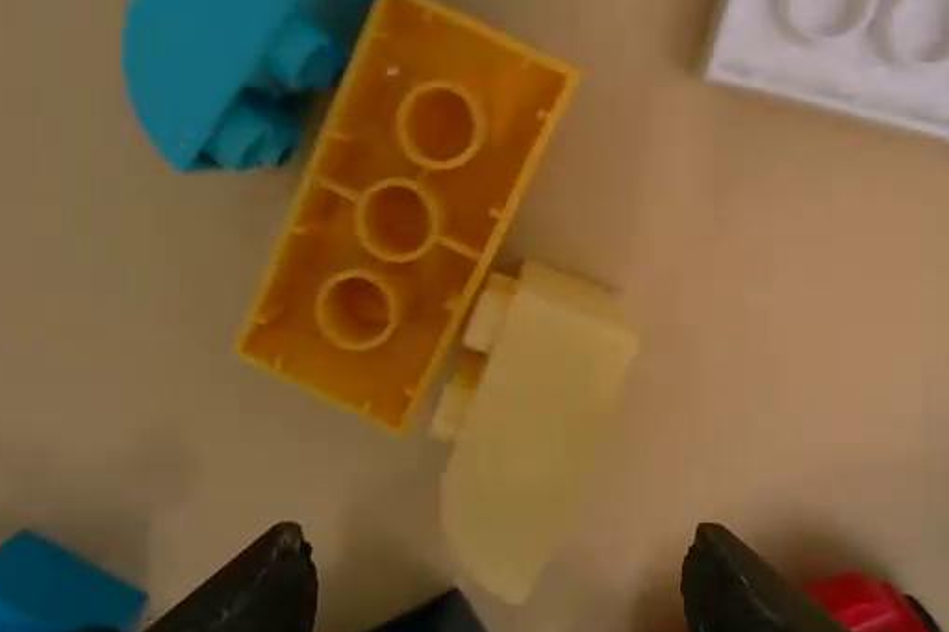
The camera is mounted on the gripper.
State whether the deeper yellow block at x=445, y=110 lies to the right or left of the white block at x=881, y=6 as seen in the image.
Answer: Left
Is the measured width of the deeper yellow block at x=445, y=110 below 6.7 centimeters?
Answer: Yes
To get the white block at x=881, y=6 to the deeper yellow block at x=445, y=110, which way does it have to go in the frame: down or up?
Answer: Down
